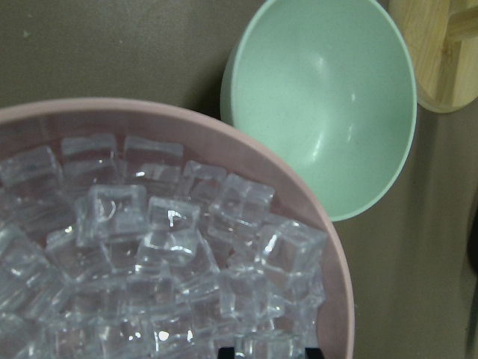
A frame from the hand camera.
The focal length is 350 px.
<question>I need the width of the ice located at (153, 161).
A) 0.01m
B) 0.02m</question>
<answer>B) 0.02m</answer>
